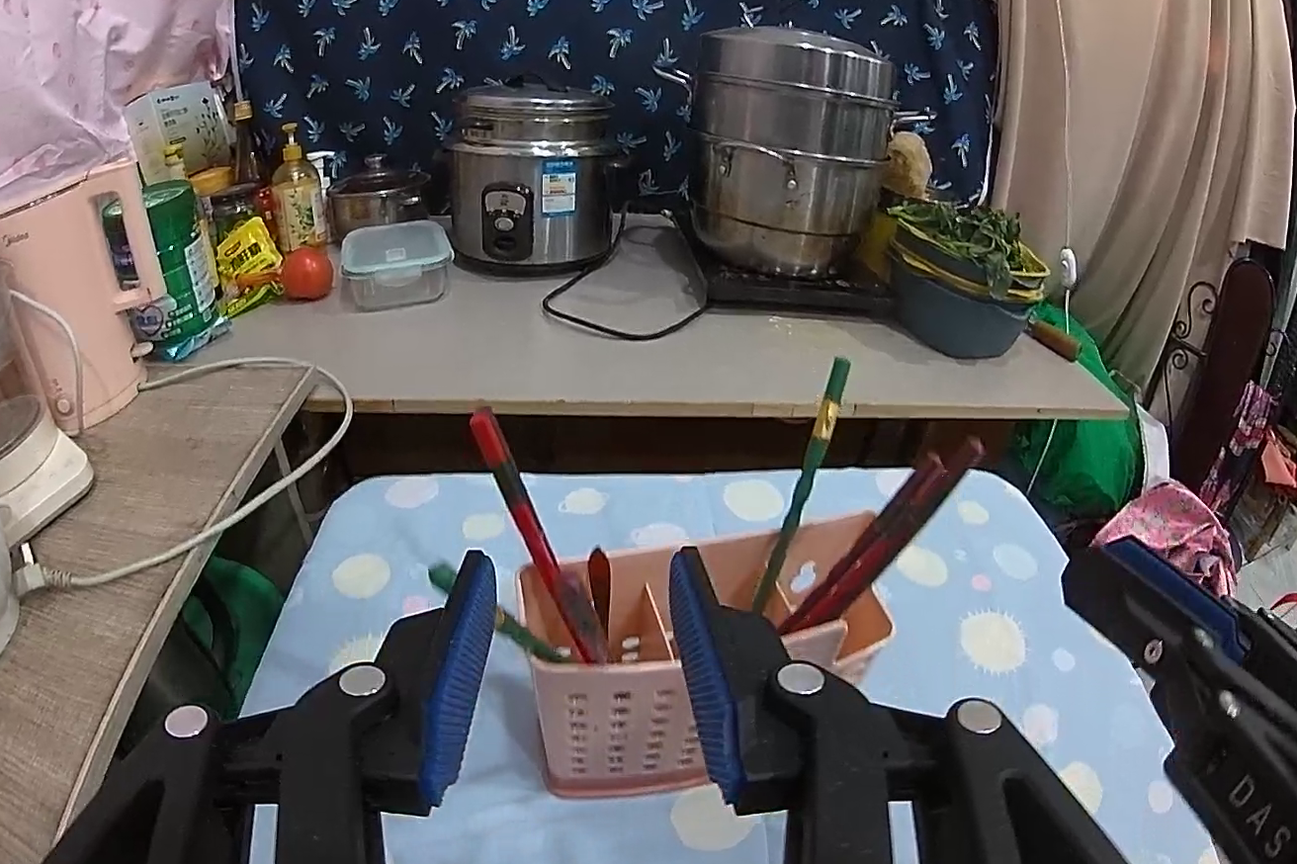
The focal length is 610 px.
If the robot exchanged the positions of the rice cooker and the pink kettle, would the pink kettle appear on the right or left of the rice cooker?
right
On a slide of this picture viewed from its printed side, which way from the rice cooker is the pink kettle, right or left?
left
